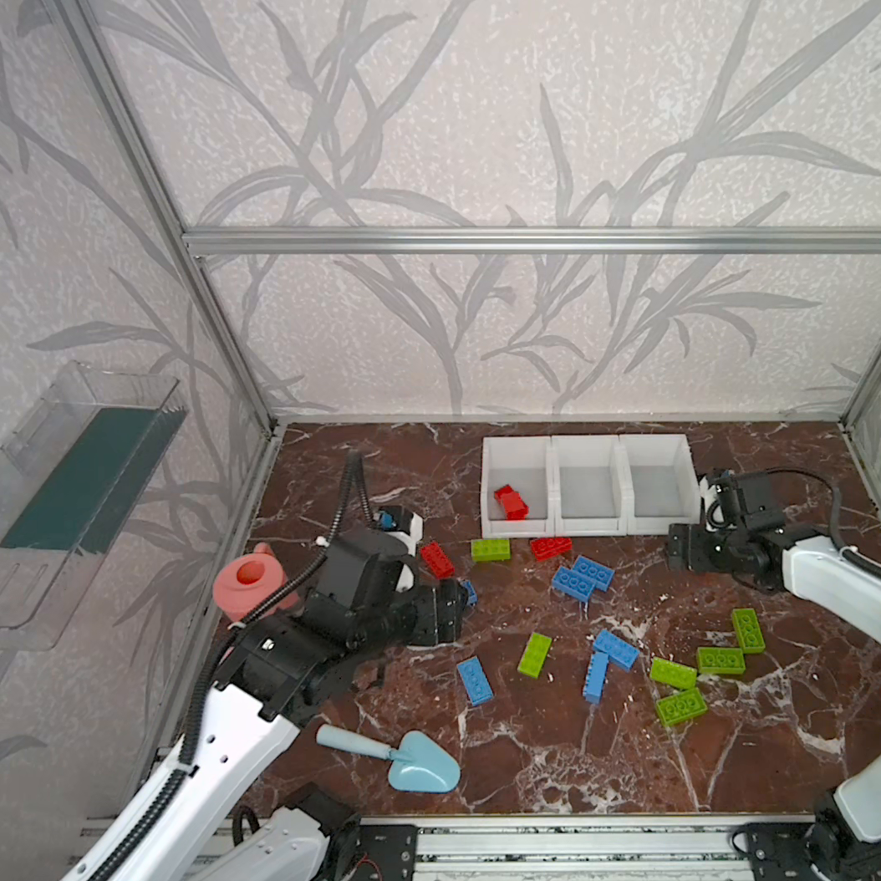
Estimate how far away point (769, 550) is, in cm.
68.0
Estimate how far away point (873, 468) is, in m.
1.21
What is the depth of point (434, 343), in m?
1.13
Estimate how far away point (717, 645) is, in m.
0.93
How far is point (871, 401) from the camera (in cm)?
120.1
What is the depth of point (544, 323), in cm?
111.1
